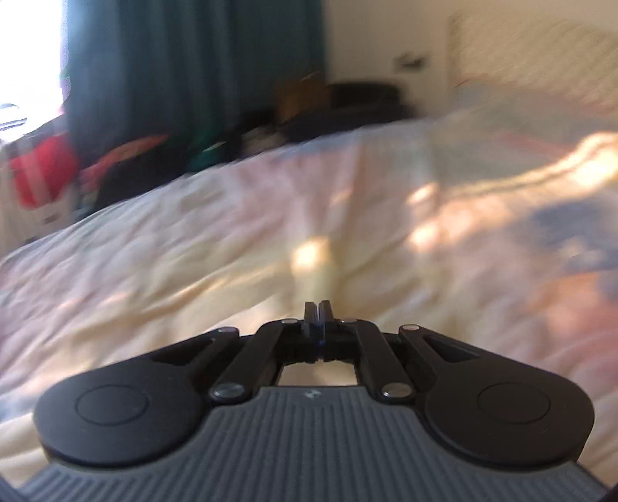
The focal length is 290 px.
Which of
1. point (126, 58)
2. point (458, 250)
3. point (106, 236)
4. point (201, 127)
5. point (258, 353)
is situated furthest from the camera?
point (201, 127)

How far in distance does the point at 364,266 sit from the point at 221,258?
15.4 centimetres

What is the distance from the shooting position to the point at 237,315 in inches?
9.29

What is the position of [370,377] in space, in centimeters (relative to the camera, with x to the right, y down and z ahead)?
(1.4, 3.2, 6.3)

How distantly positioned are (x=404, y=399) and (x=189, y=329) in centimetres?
21.6

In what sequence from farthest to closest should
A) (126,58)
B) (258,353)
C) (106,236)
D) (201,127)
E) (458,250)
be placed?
1. (201,127)
2. (126,58)
3. (106,236)
4. (458,250)
5. (258,353)

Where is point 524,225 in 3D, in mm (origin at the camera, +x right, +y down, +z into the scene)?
(276, -22, 304)

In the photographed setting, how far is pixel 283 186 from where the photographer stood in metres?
0.432

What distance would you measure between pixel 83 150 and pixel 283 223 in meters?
1.308

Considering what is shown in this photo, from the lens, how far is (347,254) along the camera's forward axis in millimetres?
298

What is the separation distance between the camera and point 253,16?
1207mm

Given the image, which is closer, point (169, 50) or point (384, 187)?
point (384, 187)

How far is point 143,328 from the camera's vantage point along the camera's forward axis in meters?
0.221

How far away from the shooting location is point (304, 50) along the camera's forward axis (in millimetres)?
1481

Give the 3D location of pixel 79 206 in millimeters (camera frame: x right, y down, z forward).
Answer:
(-1026, -155, 941)

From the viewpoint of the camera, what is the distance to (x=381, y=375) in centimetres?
6.3

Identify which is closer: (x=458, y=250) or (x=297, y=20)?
(x=458, y=250)

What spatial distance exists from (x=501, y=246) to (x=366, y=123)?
3.102 ft

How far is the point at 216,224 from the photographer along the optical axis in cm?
36.2

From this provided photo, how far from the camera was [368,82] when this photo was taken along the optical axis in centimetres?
136.0

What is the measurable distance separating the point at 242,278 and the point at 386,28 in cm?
146.1

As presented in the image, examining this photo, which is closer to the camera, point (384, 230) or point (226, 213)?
point (384, 230)
